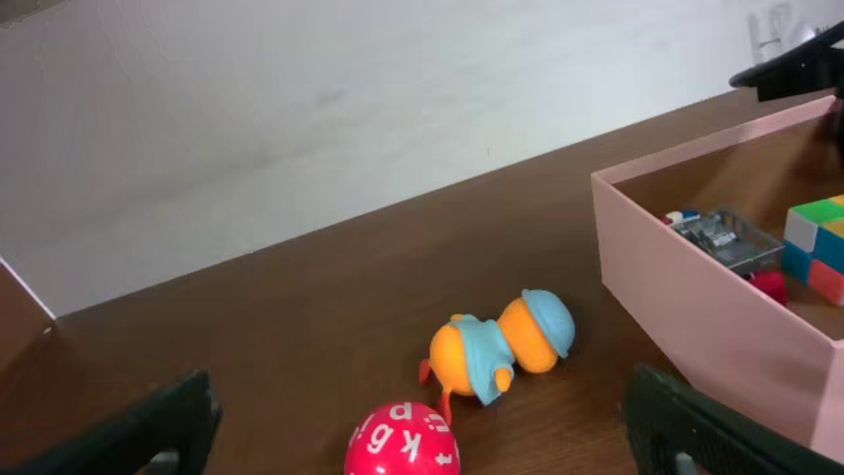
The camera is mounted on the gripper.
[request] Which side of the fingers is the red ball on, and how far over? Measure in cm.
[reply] left: 1.0
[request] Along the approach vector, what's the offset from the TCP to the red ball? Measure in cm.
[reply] 7.6
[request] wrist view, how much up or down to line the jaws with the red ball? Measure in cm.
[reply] down: 11.3
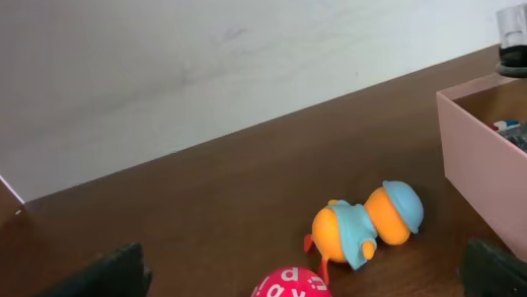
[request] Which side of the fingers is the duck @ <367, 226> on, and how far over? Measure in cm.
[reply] right: 5.3
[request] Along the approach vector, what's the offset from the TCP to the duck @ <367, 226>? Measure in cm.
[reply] 15.6
